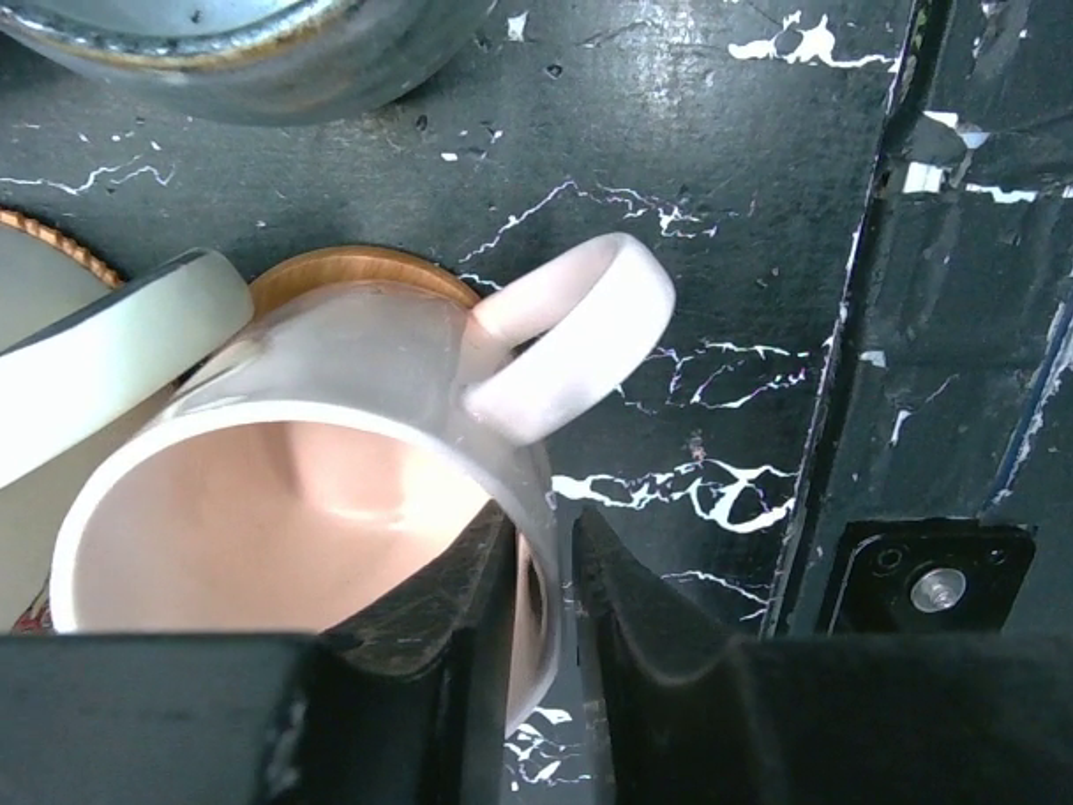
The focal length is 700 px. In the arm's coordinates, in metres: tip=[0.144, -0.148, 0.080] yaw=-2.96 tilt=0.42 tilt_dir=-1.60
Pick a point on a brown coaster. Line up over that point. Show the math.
Brown coaster: at (315, 269)
Going straight down, the gripper lands at: (543, 516)
Error right in the image ≈ -0.054 m
Error up in the image ≈ 0.042 m
Image right, in the arm's axes = (cos(yaw), sin(yaw)) = (cos(-2.96), sin(-2.96)) = (-0.984, -0.181)
Image up, in the arm's axes = (-sin(yaw), cos(yaw)) = (0.181, -0.984)
Move = error right · image right + error up · image up = -0.054 · (-0.984, -0.181) + 0.042 · (0.181, -0.984) = (0.061, -0.032) m
Target = tip + move = (0.144, -0.148) + (0.061, -0.032) = (0.205, -0.180) m
Distance to move = √(0.061² + (-0.032)²) = 0.069 m
Already lined up (within 0.02 m)? 0.069 ≥ 0.02, so no
